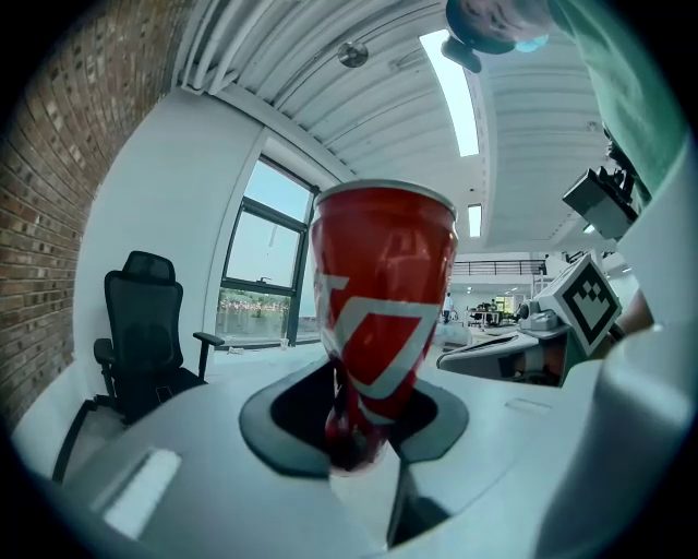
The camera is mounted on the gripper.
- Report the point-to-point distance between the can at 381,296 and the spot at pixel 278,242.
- 1.96 m
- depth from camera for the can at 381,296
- 0.06 m
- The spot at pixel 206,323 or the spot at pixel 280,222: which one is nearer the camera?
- The spot at pixel 206,323
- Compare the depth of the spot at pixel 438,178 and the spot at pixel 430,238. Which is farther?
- The spot at pixel 438,178
